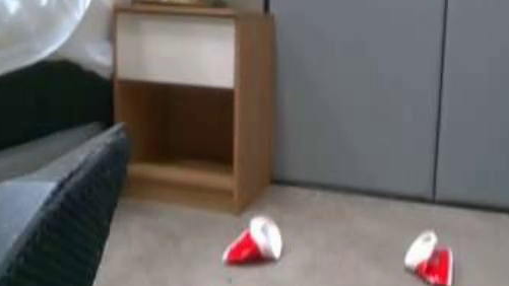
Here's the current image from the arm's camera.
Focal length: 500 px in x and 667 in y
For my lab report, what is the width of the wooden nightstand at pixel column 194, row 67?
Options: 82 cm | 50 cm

50 cm

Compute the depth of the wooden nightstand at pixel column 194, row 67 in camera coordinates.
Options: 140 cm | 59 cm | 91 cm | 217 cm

140 cm

